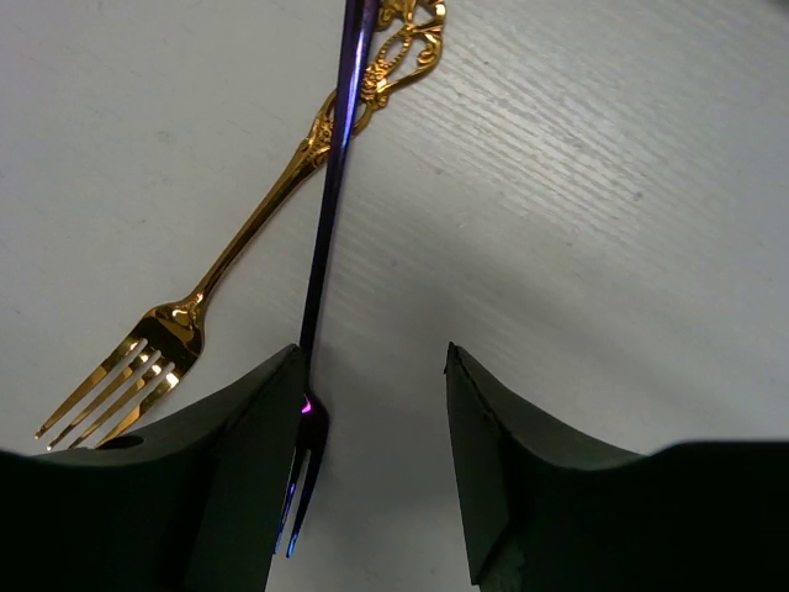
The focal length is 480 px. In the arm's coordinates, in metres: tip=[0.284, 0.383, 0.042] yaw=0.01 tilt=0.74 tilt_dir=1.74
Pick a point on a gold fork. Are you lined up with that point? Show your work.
Gold fork: at (160, 350)
Spot straight below the gripper: (387, 338)
Gap right in the picture ≈ -0.089 m
Gap up in the picture ≈ -0.008 m
Picture right, in the arm's axes = (cos(yaw), sin(yaw)) = (cos(0.01), sin(0.01)) = (1.000, 0.010)
Picture up, in the arm's axes = (-sin(yaw), cos(yaw)) = (-0.010, 1.000)
Move = gap right * picture right + gap up * picture up = -0.089 * (1.000, 0.010) + (-0.008) * (-0.010, 1.000) = (-0.089, -0.009) m
Target = tip + move = (0.284, 0.383) + (-0.089, -0.009) = (0.195, 0.374) m
Distance to move = sqrt((-0.089)^2 + (-0.009)^2) = 0.089 m
Lined up (within 0.02 m)? 0.089 >= 0.02, so no
